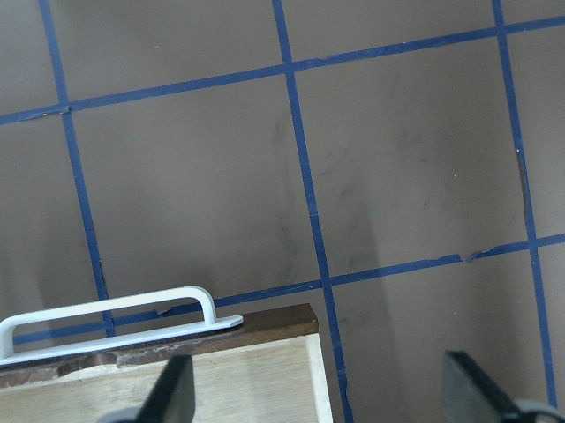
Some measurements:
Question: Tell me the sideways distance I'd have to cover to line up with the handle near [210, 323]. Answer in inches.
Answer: 2.7 in to the left

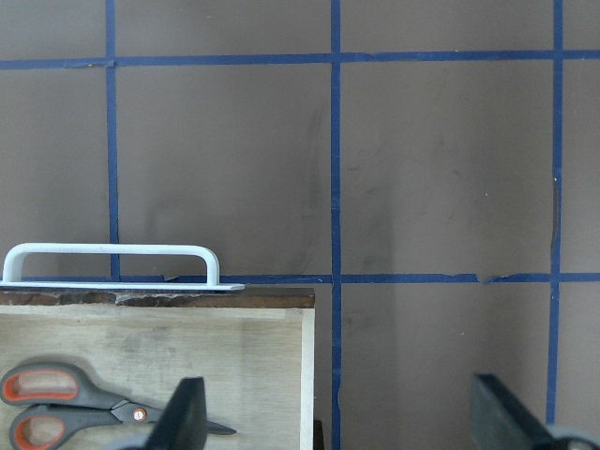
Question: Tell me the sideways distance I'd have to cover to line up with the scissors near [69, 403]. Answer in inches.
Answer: 8.1 in to the left

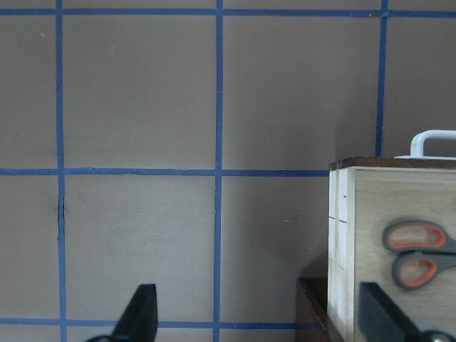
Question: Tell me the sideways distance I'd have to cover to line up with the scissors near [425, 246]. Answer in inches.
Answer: 8.3 in to the right

